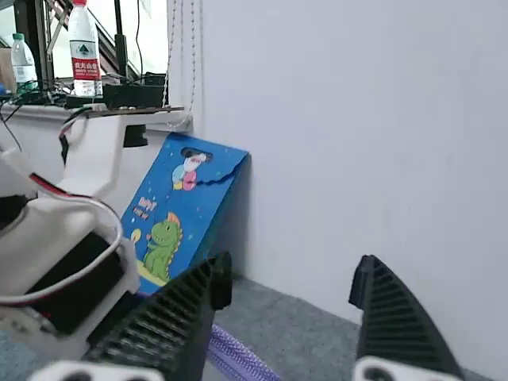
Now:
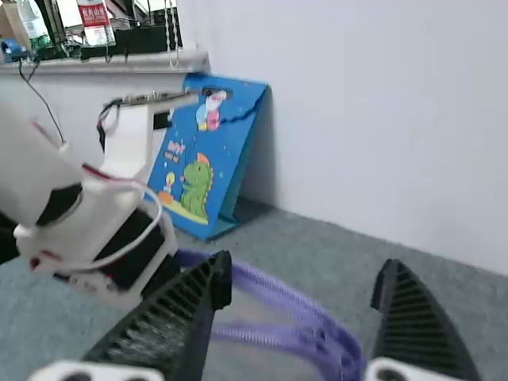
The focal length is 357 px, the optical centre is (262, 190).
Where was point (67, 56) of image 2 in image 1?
[51, 103]
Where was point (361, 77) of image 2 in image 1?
[339, 155]
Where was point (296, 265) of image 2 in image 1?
[260, 344]
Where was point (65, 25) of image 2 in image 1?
[56, 75]
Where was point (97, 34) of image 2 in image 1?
[85, 86]
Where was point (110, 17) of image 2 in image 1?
[102, 74]
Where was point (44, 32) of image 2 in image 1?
[33, 78]
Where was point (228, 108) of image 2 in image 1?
[206, 171]
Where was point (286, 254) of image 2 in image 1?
[250, 330]
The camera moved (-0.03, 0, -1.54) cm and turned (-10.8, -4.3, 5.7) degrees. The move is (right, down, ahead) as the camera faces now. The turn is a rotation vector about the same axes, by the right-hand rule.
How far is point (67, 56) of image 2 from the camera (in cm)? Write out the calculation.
In image 1: (51, 103)
Lens distortion: small
With the camera's turn undone = (51, 103) rotated by (10.8, 4.3, -5.7) degrees = (64, 54)
Shift in x = 64 - 67 = -3 px, too small to triangulate
Depth by eye ~ 88.4 cm
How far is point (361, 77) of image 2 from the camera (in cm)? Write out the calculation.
In image 1: (339, 155)
Lens distortion: small
With the camera's turn undone = (339, 155) rotated by (10.8, 4.3, -5.7) degrees = (364, 74)
Shift in x = 364 - 361 = 3 px, too small to triangulate
Depth by eye ~ 45.1 cm
